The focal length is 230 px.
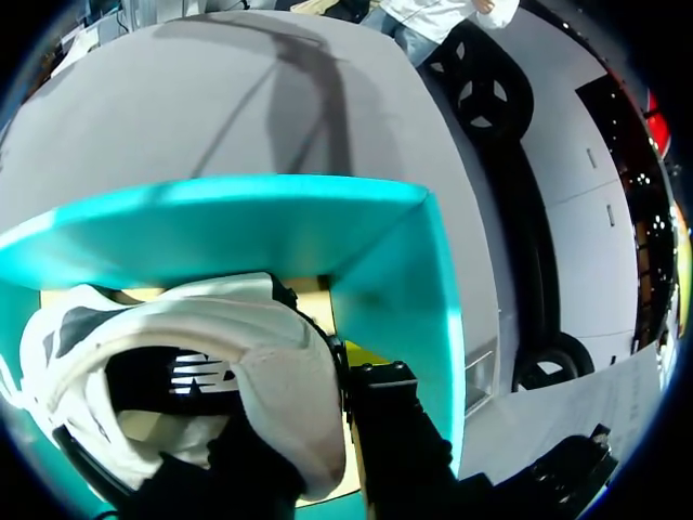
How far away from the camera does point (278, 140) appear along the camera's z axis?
223 millimetres

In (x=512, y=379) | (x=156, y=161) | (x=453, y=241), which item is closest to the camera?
(x=156, y=161)

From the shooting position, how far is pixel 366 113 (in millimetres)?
280

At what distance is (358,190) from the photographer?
0.076m

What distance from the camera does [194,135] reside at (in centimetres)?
18.8

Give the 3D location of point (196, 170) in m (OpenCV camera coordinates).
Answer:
(-0.142, -0.088, 0.185)

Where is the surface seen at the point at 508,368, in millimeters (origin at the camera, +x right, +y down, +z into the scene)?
(1520, 982, 1460)

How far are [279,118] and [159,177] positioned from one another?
0.152m

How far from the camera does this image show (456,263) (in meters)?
0.283

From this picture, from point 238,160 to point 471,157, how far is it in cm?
219.2

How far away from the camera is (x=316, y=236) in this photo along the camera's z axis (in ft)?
0.348

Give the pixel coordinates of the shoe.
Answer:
(185, 337)

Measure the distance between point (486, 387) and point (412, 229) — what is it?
35.5 cm

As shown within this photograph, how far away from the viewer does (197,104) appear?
19.3cm

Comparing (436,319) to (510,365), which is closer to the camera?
(436,319)

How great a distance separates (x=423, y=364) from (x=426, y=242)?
0.185 feet

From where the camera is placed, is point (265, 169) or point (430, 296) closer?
point (430, 296)

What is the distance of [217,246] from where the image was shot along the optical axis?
0.307 ft
